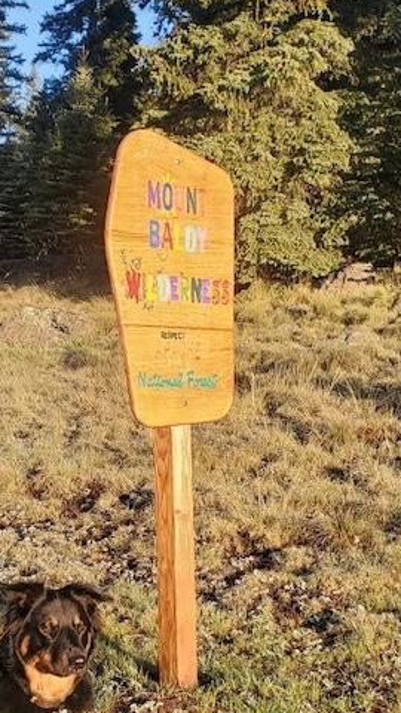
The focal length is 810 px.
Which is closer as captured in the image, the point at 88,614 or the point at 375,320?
the point at 88,614

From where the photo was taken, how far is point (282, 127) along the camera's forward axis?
1860 cm

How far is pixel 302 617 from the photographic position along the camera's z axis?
583 cm

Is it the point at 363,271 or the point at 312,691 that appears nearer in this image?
the point at 312,691

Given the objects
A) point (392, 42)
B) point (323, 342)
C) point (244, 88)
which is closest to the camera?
point (323, 342)

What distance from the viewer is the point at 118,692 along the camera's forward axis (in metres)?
5.00

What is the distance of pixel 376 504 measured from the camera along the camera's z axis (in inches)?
301

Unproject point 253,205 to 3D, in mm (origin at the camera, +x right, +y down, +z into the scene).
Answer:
(1185, -3275, 18939)

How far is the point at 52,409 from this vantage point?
1239cm

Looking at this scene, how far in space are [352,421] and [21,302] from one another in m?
14.1

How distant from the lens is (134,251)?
4.65 m

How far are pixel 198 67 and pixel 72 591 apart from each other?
56.1ft

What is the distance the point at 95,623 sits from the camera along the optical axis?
344 cm

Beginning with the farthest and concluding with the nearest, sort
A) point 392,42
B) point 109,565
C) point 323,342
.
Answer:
point 392,42
point 323,342
point 109,565

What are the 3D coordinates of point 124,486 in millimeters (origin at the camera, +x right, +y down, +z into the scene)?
(-853, 1467, 8968)

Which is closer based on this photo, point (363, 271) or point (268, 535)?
point (268, 535)

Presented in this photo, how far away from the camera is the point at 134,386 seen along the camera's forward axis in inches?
183

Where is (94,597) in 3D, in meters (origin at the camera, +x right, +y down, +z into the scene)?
(-0.46, 1.05, 3.43)

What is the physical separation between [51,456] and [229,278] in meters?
5.22

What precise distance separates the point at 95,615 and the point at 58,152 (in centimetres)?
2658

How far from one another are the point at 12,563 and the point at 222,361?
3.15 metres

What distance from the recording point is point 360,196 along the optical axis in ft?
67.4

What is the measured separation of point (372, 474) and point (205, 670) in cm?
384
